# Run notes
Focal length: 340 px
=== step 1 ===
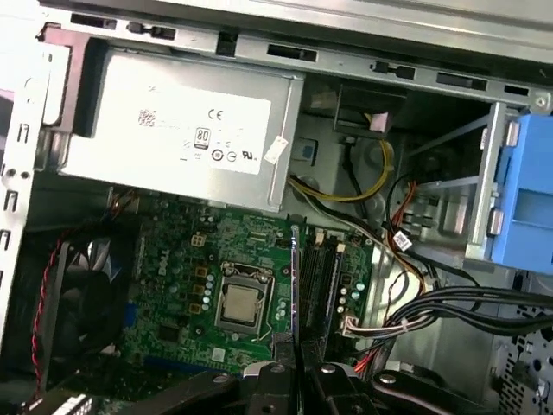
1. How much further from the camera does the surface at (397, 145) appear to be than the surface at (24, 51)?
approx. 15.0 cm
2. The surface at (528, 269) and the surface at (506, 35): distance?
approx. 12.0 cm
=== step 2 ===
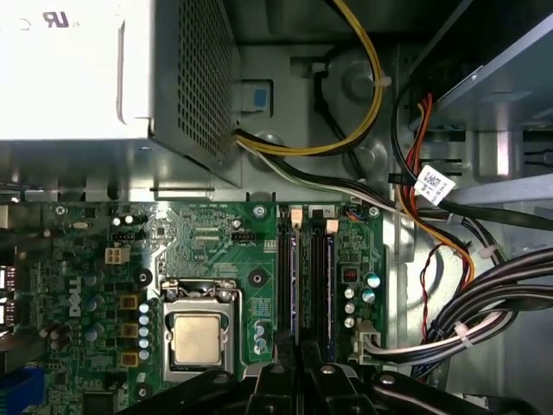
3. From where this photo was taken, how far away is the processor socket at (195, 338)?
approx. 21.5 cm
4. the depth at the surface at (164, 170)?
approx. 13.9 cm
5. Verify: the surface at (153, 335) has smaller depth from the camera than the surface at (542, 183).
no
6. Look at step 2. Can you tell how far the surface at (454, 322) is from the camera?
approx. 15.8 cm
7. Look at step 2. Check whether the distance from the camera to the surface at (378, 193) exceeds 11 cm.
yes
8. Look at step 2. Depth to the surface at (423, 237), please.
approx. 22.8 cm
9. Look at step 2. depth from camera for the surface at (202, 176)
approx. 15.9 cm
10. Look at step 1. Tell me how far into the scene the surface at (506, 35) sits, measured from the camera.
approx. 17.0 cm
